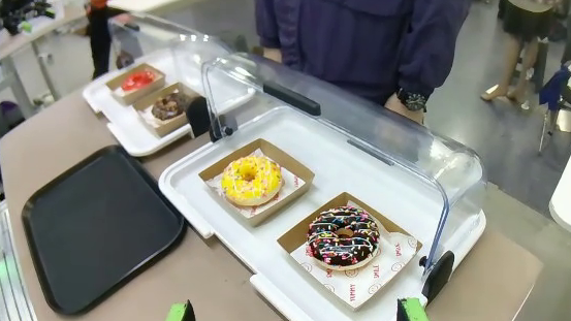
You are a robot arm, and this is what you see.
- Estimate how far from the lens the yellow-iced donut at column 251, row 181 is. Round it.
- 0.57 m
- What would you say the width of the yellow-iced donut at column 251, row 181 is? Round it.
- 0.09 m
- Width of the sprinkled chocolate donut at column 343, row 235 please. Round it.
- 0.09 m
